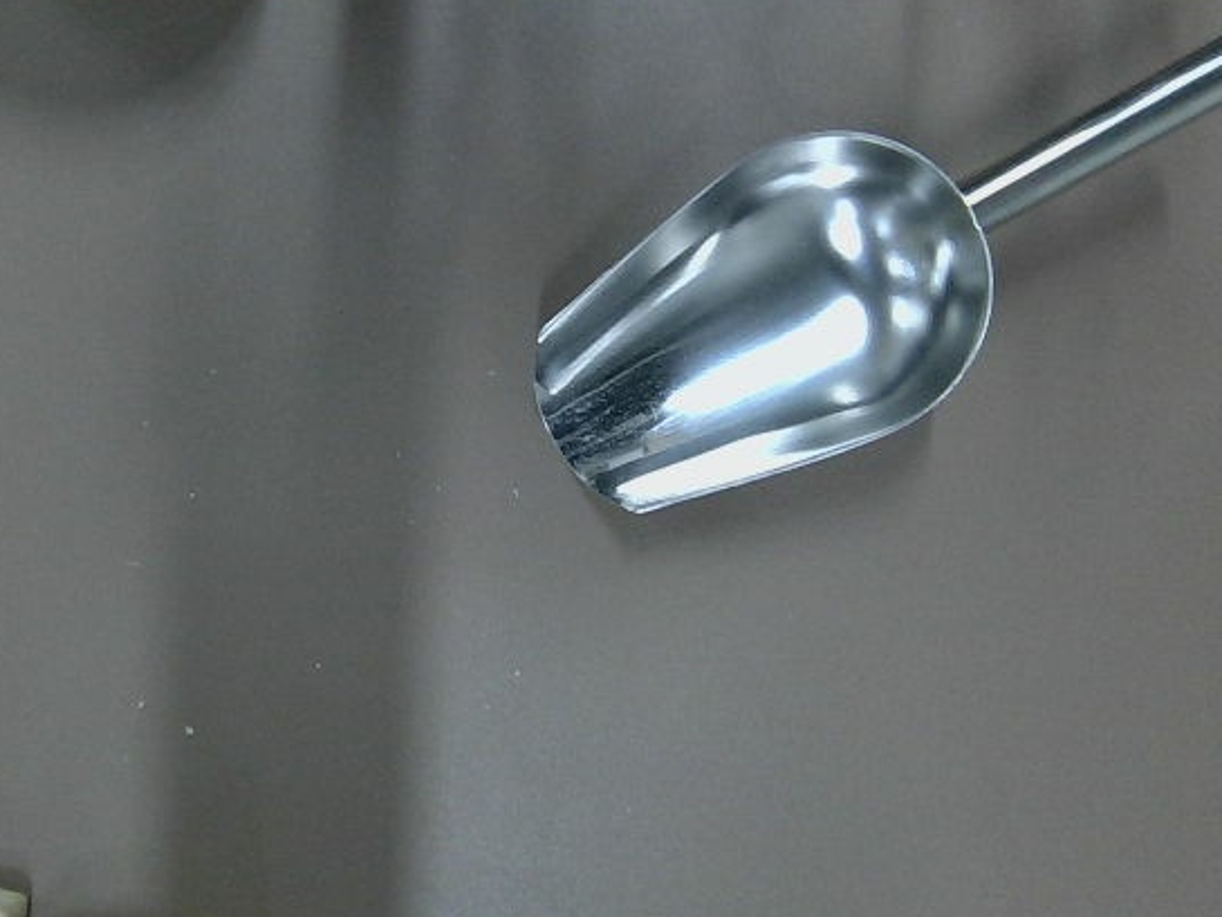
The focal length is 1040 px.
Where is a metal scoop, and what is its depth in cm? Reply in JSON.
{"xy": [806, 306], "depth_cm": 33.9}
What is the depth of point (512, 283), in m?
0.367
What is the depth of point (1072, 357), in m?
0.361
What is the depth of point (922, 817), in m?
0.362
